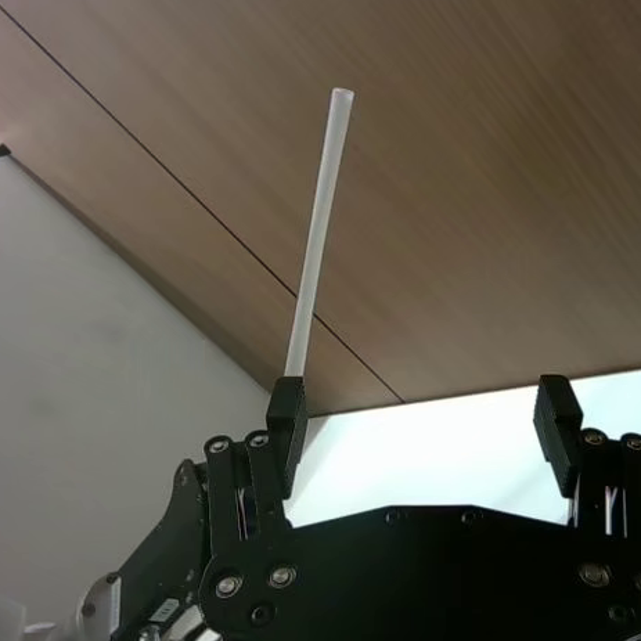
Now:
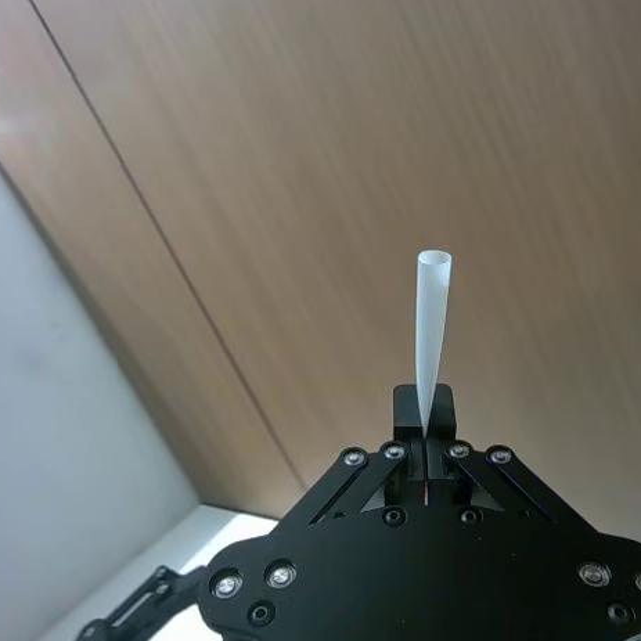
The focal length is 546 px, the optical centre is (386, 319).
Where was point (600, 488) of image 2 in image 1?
[611, 262]
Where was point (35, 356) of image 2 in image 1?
[112, 326]
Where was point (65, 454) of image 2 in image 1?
[166, 403]
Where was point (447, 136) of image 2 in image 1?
out of view
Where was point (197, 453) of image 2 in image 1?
[274, 372]
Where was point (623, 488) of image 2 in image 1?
[631, 253]
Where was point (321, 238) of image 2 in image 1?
[296, 116]
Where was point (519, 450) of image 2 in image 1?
[530, 254]
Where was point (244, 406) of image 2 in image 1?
[294, 310]
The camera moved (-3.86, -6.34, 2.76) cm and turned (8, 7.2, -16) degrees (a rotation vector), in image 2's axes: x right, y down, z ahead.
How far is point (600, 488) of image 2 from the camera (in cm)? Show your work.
Same point in image 1: (611, 262)
Lens distortion: small
With the camera's turn undone = (611, 262) rotated by (-8, -7.2, 16) degrees = (532, 391)
Shift in y = 391 - 488 = -97 px
Pixels from centre = 391 - 319 = 72 px
Depth = (focal length × move down - pixels from centre × move ahead) / shift = (546 × (-6.34) - 72 × 2.76) / (-97) = (-3461.64 - 198.72) / (-97) = -3660.36 / (-97) = 37.7 cm
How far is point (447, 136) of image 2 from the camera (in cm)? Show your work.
Same point in image 1: out of view, so can't triangulate
Estimated depth ≈ 32.3 cm
